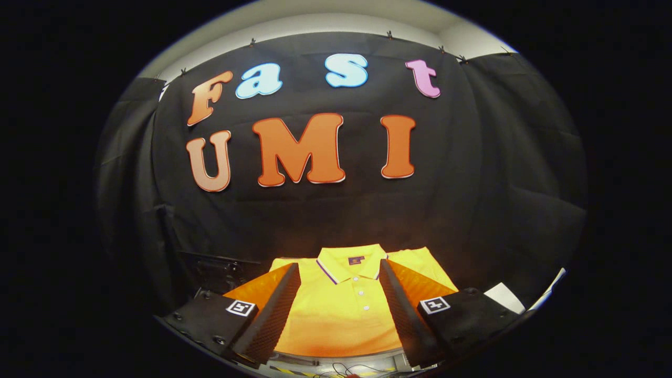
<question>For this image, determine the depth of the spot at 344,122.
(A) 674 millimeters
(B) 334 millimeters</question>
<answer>(A) 674 millimeters</answer>
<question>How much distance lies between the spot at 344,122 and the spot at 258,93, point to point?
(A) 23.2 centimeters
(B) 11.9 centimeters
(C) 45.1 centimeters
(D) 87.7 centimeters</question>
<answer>(C) 45.1 centimeters</answer>
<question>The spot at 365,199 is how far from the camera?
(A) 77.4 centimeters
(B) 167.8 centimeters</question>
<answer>(A) 77.4 centimeters</answer>
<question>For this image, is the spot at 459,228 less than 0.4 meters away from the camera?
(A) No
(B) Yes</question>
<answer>(A) No</answer>
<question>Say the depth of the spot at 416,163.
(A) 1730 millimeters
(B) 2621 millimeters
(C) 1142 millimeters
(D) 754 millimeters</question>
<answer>(D) 754 millimeters</answer>
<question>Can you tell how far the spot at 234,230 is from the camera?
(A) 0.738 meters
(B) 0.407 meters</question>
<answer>(A) 0.738 meters</answer>
